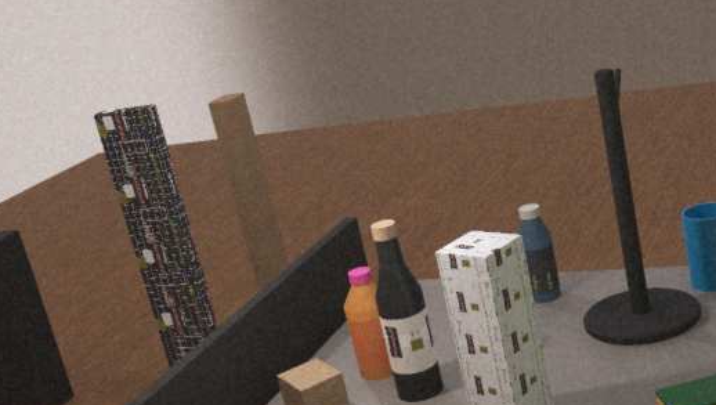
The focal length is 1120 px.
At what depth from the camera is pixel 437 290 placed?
69.17 inches

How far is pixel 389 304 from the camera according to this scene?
4.513ft

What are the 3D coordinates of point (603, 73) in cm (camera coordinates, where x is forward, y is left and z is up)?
(138.1, -30.5, 16.0)

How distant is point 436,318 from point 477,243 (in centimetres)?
43.1

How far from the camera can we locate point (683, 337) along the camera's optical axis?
1.409 m

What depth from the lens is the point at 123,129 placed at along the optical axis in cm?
284.6

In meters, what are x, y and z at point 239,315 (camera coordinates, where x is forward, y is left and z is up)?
(1.523, 0.159, -0.153)

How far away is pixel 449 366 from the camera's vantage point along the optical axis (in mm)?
1485

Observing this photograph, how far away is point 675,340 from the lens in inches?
55.39

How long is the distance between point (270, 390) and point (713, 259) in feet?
2.096

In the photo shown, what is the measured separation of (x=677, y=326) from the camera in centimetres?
141.4

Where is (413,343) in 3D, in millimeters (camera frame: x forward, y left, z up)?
(1388, -70, -175)

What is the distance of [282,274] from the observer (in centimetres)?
164.8

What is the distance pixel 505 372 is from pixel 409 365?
0.188m

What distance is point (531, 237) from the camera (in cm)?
159.1
